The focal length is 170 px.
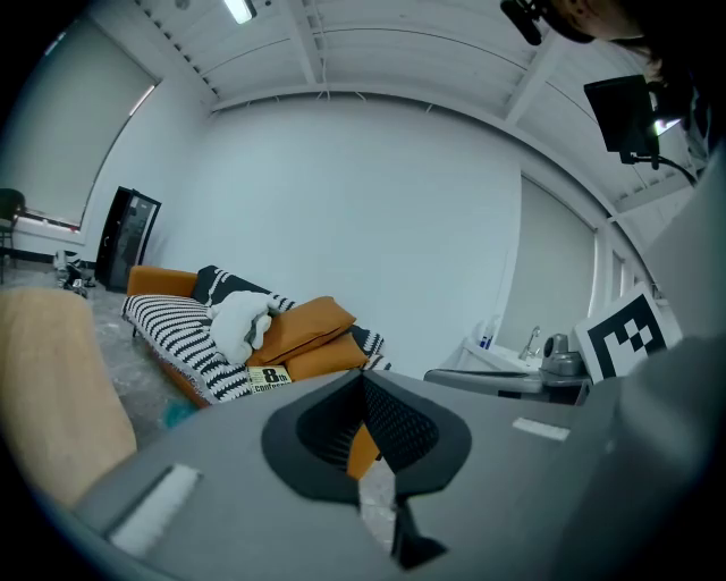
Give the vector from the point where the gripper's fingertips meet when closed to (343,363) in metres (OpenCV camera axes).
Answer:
(-0.093, 0.288, 0.603)

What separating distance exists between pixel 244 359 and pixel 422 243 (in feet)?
3.840

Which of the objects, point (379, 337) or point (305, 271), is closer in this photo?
point (379, 337)

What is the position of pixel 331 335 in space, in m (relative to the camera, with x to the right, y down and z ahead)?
(-0.138, 0.221, 0.746)

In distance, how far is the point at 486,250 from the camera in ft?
3.381

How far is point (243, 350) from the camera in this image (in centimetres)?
60.1

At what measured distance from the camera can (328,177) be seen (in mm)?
1167

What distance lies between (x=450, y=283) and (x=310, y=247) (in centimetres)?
97.3

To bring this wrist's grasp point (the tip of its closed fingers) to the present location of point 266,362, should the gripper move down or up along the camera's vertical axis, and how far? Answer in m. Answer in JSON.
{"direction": "down", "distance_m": 0.271}

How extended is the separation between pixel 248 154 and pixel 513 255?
2.503 m

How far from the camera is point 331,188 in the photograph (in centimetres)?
115.8

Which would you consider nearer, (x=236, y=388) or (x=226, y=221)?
(x=236, y=388)

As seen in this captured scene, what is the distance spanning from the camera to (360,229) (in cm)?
111.8

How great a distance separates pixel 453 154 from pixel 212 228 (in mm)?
2192

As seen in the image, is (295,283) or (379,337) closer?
(379,337)

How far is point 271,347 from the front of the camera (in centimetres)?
66.2

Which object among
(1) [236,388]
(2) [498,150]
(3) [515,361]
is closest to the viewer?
(1) [236,388]

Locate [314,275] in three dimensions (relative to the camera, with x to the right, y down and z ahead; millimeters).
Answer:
(-320, -75, 1123)

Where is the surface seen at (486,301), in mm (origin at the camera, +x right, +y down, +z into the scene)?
(836, 102, 1012)

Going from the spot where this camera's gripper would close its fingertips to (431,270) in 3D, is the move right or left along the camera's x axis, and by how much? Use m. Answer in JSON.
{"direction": "right", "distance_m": 0.438}

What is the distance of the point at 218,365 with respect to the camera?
20.34 inches

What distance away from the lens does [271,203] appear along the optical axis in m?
1.197

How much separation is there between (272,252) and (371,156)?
3.479 ft

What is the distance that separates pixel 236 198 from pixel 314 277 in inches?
43.67

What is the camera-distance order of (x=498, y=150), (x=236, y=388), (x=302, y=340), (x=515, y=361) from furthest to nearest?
1. (x=498, y=150)
2. (x=515, y=361)
3. (x=302, y=340)
4. (x=236, y=388)

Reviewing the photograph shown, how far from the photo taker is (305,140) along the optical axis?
3.994 ft

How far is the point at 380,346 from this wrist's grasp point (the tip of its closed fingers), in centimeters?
97.6
